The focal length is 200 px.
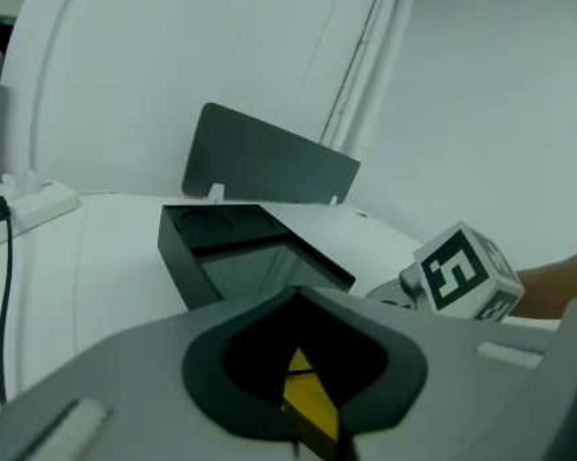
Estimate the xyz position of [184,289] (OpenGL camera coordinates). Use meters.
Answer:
(-0.131, -0.079, -0.247)

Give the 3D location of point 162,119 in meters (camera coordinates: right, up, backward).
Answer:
(-0.326, 0.266, -0.413)

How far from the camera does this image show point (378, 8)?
545 millimetres

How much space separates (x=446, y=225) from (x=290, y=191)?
0.798 m

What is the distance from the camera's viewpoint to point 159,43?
0.296m

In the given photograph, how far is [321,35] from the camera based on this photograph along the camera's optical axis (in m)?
0.532

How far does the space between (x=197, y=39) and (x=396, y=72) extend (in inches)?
41.44

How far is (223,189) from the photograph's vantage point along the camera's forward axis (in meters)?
0.530

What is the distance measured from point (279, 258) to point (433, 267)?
0.700 feet

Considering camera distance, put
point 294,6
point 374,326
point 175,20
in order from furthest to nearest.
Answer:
point 294,6 > point 175,20 > point 374,326

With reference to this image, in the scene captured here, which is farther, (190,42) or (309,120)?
(309,120)

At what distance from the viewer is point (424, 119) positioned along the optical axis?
2.638 ft

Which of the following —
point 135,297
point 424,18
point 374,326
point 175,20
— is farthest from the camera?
point 424,18

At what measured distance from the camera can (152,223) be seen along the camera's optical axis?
36.0 cm

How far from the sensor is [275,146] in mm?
560

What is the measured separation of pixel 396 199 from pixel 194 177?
96.5 centimetres

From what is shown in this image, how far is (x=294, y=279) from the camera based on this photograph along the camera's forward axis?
28.6cm

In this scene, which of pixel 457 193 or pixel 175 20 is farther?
pixel 457 193

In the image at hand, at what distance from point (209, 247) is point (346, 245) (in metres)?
0.448

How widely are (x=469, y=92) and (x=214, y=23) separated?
115.5 cm

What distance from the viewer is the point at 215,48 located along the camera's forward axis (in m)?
0.381

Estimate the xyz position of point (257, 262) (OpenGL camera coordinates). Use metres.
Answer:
(-0.044, -0.046, -0.290)

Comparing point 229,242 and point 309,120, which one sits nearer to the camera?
point 229,242
